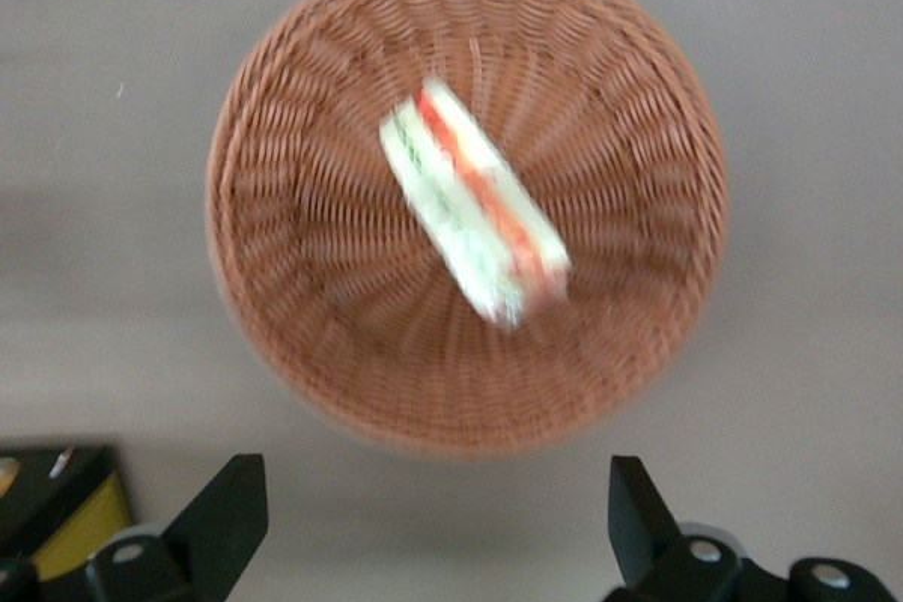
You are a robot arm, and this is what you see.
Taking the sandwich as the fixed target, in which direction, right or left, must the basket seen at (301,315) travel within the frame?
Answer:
right
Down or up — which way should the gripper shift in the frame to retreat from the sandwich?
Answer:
down
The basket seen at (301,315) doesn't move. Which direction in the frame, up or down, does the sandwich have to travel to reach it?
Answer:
down
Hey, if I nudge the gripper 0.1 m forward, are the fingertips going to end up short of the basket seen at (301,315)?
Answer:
yes
